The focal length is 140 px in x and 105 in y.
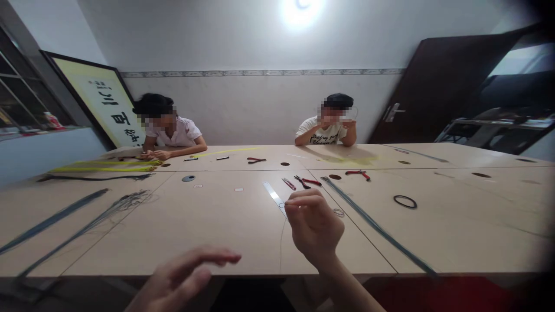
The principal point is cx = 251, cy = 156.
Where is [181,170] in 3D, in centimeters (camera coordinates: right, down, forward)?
(-39.4, 10.5, 77.4)

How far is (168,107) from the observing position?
92.0 cm

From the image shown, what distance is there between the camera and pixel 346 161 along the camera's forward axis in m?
0.845

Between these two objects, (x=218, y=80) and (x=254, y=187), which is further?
(x=218, y=80)

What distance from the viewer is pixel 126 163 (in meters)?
0.919

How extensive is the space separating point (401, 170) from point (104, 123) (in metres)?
2.793

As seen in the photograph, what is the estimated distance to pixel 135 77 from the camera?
1695 millimetres

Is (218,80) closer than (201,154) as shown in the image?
No

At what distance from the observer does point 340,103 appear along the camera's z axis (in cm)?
98.8

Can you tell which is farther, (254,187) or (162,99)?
(162,99)

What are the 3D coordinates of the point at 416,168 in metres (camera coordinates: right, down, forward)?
(0.944, 0.091, 0.784)

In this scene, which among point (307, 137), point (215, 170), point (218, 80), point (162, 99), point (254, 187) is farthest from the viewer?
point (218, 80)

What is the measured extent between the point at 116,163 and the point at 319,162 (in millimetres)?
1315

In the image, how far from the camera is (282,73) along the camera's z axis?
5.667ft

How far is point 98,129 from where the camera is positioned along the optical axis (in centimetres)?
164.3

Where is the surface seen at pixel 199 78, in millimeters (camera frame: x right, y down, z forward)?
(-670, -1345, 1771)

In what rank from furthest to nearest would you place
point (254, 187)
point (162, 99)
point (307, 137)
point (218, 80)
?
point (218, 80)
point (307, 137)
point (162, 99)
point (254, 187)

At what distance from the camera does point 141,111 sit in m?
0.854

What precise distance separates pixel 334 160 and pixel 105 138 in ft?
8.331

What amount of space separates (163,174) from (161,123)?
0.492 m

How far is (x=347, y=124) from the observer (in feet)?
2.994

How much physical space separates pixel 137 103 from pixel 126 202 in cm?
75.9

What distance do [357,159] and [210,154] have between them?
988 mm
